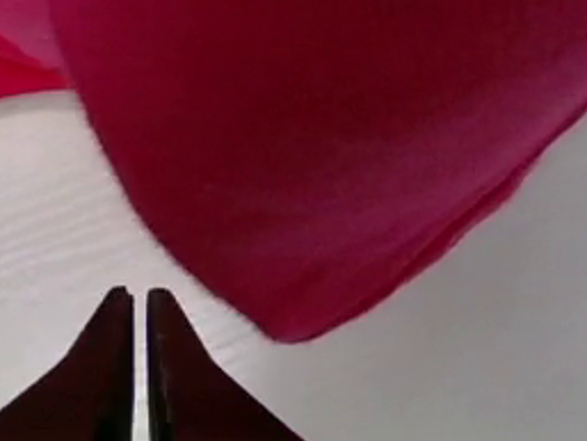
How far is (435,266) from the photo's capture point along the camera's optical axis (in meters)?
0.291

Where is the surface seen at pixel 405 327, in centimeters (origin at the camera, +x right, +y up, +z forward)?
(3.4, -3.3, 28.9)

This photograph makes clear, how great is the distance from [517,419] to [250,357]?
0.083 meters

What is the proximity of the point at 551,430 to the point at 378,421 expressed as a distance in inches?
2.02

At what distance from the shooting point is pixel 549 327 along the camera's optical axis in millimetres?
288

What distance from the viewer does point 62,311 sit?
29.3 centimetres

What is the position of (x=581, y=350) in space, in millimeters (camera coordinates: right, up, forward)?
(86, -39, 287)

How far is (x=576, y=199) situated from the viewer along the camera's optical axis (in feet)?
0.954

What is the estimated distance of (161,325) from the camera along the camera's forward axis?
12.9cm

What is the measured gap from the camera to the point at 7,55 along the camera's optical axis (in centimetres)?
29.0

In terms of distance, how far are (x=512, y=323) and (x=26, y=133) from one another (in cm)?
16.9

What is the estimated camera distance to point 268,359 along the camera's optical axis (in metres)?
0.289

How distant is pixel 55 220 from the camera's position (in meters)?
0.295

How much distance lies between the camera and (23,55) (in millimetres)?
289

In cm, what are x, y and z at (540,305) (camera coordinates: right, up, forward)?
(7.4, -2.6, 28.9)
